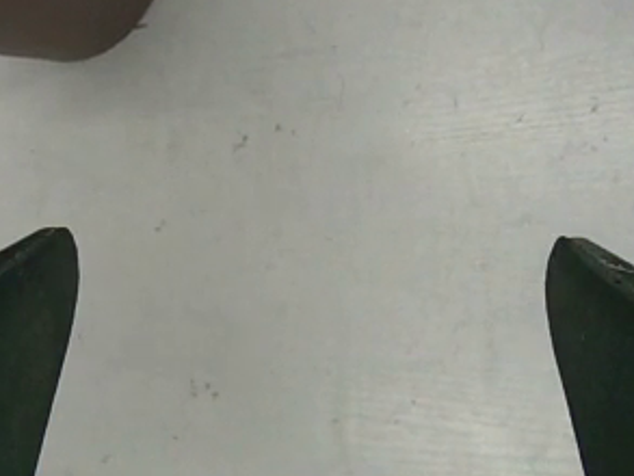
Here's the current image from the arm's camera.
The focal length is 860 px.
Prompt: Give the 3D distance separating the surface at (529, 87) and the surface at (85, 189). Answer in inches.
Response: Approximately 12.0in.

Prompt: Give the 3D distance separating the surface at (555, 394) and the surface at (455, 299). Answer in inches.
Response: Approximately 2.6in.

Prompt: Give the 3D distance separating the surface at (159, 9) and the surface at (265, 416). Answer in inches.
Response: Approximately 10.3in.

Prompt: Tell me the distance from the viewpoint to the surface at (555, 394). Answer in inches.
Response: Around 16.7in.

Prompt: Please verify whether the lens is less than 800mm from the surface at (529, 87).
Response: yes

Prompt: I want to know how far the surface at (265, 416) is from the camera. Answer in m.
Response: 0.507m from the camera.

